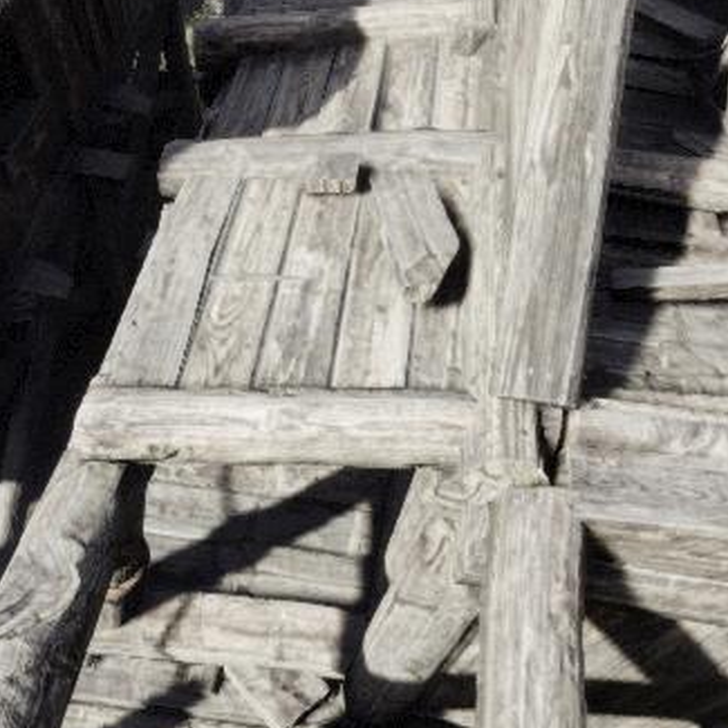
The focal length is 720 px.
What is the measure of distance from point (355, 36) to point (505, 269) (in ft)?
11.6

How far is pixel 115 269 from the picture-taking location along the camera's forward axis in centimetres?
1045

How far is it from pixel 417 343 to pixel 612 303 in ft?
4.12

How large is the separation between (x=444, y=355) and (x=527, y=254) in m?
0.77

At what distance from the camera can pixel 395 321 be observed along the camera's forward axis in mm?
4153

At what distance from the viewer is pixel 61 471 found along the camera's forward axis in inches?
160

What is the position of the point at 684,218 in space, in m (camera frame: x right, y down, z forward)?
(2.11, -0.94, 4.72)

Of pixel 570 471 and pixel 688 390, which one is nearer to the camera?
pixel 570 471

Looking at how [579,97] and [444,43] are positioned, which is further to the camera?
[444,43]

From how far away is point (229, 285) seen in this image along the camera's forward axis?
447 centimetres

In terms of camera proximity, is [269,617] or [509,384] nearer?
[509,384]

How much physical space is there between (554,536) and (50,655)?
2.42 m

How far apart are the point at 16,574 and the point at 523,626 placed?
257 cm

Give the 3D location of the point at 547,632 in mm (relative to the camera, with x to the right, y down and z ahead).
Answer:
(753, 1102, 2871)

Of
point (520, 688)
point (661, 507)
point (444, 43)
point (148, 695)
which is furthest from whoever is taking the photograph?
point (444, 43)

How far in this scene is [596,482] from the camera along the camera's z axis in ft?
10.7

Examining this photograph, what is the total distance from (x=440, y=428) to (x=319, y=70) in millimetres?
3759

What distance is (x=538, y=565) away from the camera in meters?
3.03

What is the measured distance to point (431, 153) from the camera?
4961 mm

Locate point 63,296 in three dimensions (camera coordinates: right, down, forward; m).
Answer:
(-3.03, -0.66, 7.34)

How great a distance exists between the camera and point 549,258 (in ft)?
11.2

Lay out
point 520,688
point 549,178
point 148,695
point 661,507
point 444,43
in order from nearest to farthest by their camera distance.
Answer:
point 520,688 < point 661,507 < point 549,178 < point 148,695 < point 444,43

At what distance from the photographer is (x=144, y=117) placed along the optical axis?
929cm
